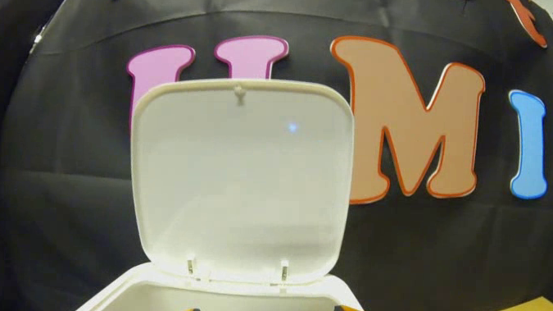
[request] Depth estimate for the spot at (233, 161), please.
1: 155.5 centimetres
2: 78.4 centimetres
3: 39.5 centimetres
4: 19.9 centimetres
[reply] 4
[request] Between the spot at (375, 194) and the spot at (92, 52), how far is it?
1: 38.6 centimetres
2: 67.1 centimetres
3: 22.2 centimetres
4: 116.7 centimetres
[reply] 2
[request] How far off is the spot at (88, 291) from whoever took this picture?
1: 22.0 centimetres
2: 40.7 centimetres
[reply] 2
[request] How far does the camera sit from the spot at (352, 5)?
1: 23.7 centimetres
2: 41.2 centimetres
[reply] 2
